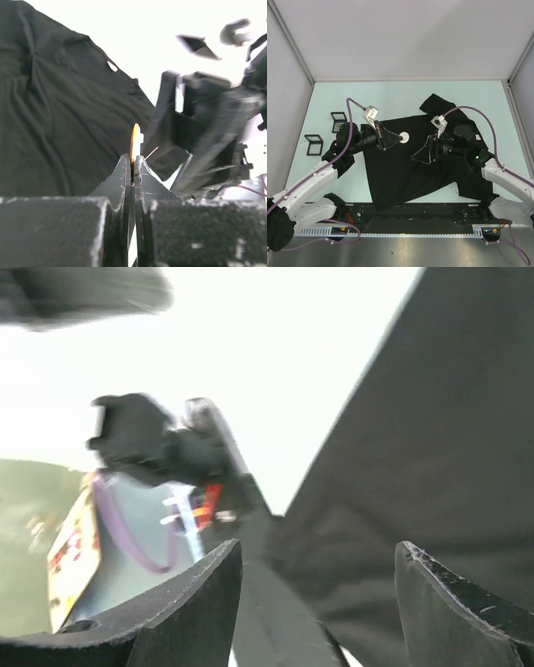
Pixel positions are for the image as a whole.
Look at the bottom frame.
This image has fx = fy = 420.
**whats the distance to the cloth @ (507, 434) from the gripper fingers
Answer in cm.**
Roughly 20.3cm

